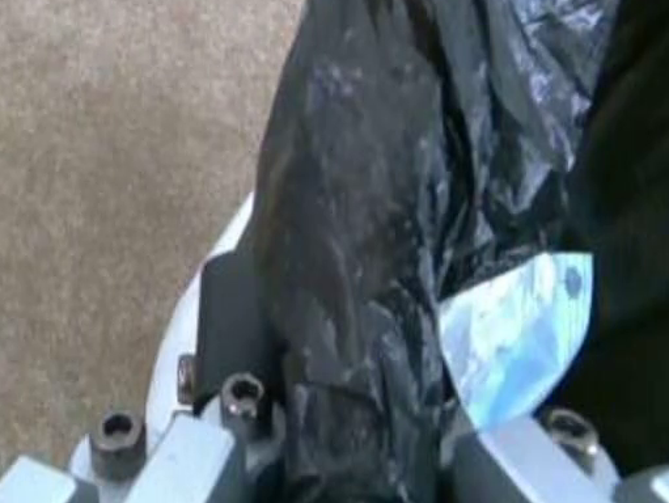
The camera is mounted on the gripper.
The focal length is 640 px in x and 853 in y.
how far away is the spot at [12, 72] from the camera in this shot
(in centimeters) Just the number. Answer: 38.6
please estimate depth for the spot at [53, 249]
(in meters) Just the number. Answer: 0.375
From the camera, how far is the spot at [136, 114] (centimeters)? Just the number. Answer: 42.3
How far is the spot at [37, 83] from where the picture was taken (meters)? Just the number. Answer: 0.393
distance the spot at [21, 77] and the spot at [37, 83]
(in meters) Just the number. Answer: 0.010
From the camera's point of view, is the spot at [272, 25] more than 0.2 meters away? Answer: yes
